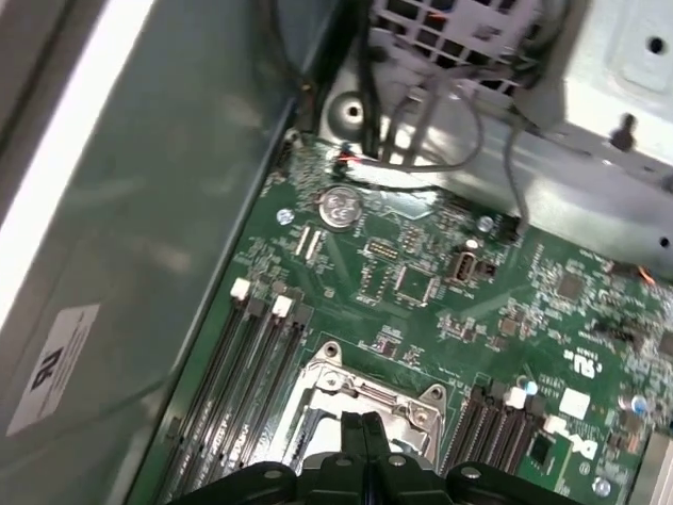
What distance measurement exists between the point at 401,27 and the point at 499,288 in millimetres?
138

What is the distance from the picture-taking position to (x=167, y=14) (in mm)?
87

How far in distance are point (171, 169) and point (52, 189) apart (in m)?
0.058

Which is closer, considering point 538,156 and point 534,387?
point 534,387

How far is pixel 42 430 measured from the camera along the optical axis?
4.10 inches

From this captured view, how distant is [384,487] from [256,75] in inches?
5.37

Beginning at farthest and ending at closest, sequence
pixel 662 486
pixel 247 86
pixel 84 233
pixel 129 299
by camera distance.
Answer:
pixel 662 486 → pixel 247 86 → pixel 129 299 → pixel 84 233

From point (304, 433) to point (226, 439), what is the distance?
38 mm

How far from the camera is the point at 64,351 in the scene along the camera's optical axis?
0.099m

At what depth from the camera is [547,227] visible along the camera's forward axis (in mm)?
227

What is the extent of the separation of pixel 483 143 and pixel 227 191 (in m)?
0.142

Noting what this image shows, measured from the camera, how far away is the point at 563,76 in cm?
13.5

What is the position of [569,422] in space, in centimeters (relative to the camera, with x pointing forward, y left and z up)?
(20.5, -11.6, -8.4)

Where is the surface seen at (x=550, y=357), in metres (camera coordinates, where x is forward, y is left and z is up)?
(0.208, -0.107, -0.053)

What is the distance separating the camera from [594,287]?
0.695 feet

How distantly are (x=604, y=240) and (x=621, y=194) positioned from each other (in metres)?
0.028

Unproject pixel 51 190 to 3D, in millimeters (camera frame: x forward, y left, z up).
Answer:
(60, 41, 9)

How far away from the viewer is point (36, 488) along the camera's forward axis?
114 millimetres

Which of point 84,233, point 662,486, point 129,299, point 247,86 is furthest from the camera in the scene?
point 662,486

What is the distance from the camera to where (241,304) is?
194 millimetres

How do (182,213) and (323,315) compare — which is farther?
(323,315)

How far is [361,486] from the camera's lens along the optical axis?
94mm

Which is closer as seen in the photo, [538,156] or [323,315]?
[323,315]
